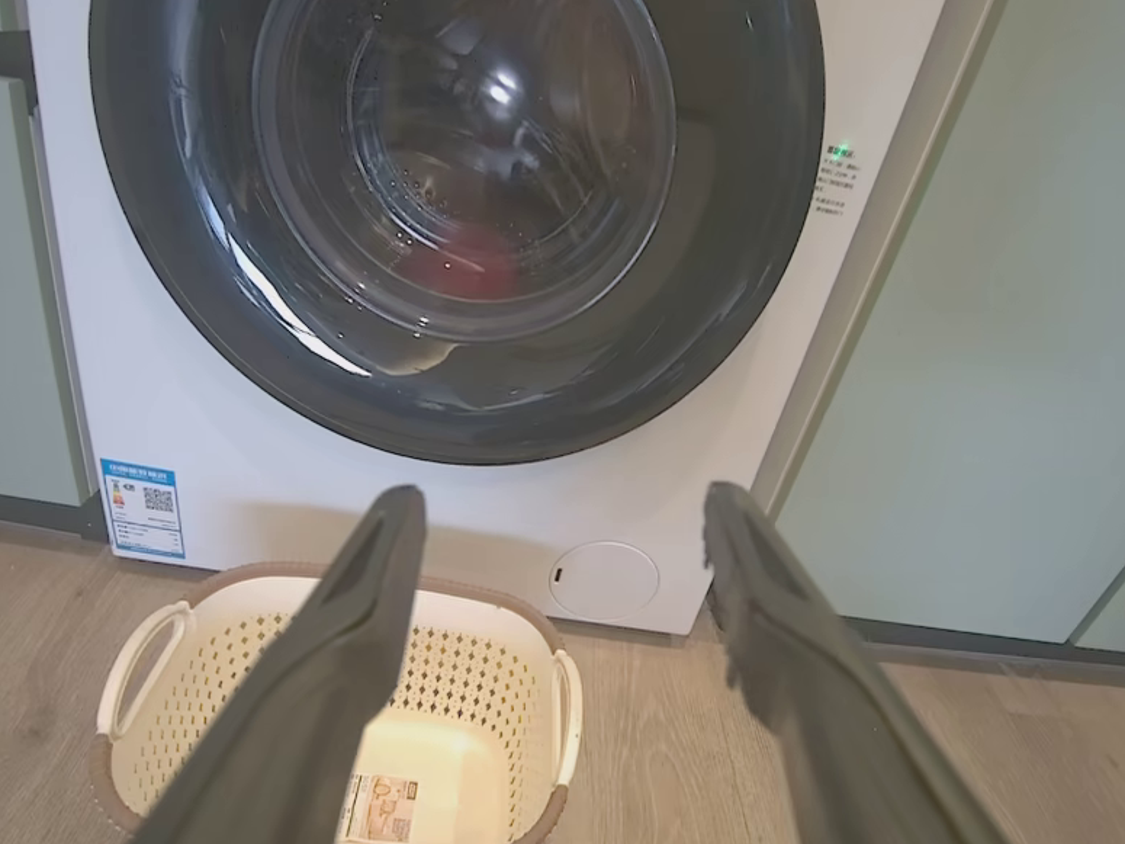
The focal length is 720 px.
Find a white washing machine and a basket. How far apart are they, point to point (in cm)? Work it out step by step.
White washing machine: pixel (463, 153), depth ≈ 54.0 cm
Basket: pixel (476, 729), depth ≈ 64.4 cm
Difference across the image ≈ 48.3 cm
Depth difference = 64.4 - 54.0 = 10.4 cm
Distance = sqrt(difference across the image^2 + depth difference^2) = sqrt(48.3^2 + 10.4^2) = 49.4 cm
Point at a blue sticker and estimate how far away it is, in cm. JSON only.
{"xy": [141, 487], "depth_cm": 67.2}
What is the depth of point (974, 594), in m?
0.778
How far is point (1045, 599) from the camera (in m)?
0.786
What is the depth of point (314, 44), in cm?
49.6
